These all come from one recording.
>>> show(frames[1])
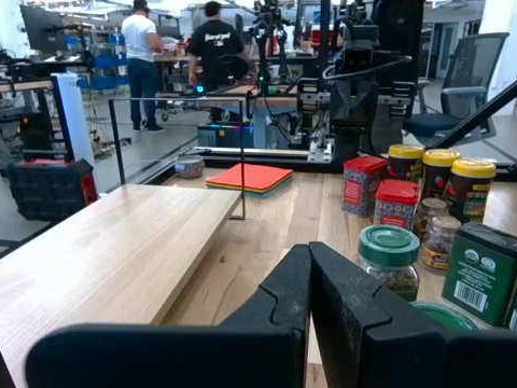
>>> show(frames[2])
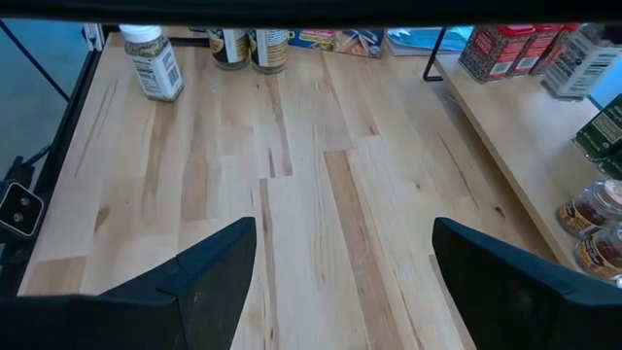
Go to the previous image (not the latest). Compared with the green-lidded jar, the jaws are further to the left in the image.
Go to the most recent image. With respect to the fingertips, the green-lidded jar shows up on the right side of the frame.
